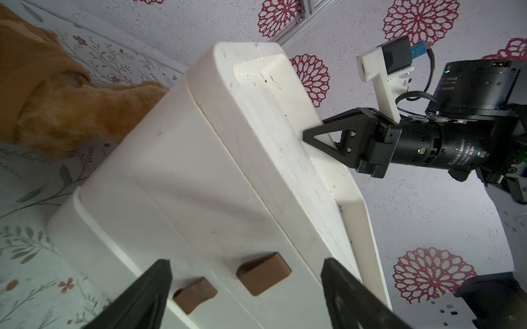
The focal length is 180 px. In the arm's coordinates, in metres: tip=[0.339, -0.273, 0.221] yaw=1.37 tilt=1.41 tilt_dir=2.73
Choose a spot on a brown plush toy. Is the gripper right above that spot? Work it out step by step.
Brown plush toy: at (57, 112)
Spot straight below the gripper: (82, 323)
Error right in the picture ≈ -0.129 m
Error up in the picture ≈ 0.129 m
Picture right, in the arm's axes = (cos(yaw), sin(yaw)) = (cos(1.37), sin(1.37)) = (0.199, 0.980)
Picture up, in the arm's axes = (-sin(yaw), cos(yaw)) = (-0.980, 0.199)
Move = error right · picture right + error up · picture up = -0.129 · (0.199, 0.980) + 0.129 · (-0.980, 0.199) = (-0.152, -0.101) m
Goal = tip + move = (0.339, -0.273) + (-0.152, -0.101) = (0.187, -0.374) m
Length of the move = √((-0.152)² + (-0.101)²) = 0.182 m
Lined up (within 0.02 m)? 0.182 ≥ 0.02, so no
